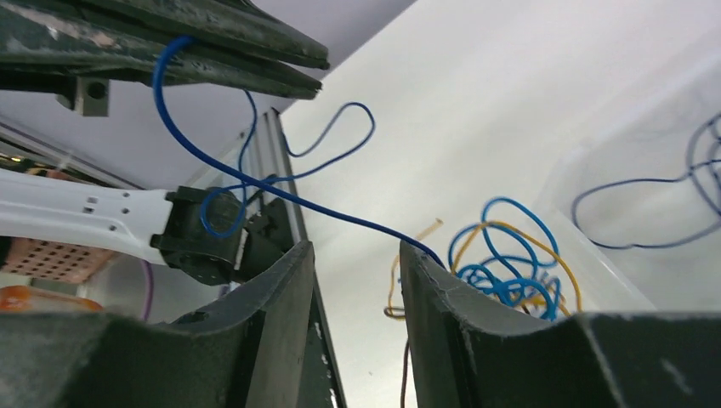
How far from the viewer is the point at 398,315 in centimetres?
34.3

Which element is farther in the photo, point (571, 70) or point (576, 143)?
point (571, 70)

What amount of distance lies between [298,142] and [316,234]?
171 mm

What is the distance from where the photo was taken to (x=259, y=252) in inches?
15.96

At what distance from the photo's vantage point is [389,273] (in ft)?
1.21

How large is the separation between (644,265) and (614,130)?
4.59 inches

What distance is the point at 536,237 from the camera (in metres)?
0.30

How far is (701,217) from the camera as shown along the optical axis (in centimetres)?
24.4

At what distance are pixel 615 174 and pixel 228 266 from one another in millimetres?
349

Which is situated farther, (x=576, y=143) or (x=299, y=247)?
(x=576, y=143)

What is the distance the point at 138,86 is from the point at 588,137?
0.60m

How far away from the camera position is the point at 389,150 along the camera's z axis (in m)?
0.44

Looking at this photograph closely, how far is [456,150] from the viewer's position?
0.39m

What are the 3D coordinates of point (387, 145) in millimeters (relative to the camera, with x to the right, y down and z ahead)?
(35, -72, 445)

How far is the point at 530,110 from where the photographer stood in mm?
354

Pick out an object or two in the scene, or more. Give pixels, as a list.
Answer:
- dark blue wire (644,180)

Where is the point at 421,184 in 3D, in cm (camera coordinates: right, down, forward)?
(6.7, -2.3, 39.2)

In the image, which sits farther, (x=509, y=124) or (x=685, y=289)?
(x=509, y=124)
